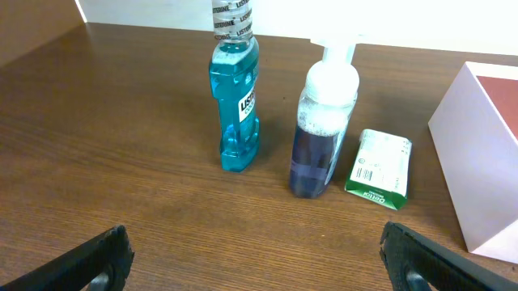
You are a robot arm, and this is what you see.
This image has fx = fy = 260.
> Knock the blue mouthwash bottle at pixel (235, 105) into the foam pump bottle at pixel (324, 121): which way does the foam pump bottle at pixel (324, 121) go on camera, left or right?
right
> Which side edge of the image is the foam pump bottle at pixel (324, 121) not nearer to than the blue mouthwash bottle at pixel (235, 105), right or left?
left
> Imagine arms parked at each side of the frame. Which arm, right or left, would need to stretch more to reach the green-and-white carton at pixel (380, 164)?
left
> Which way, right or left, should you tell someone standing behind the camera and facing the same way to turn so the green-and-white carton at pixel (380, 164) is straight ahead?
right
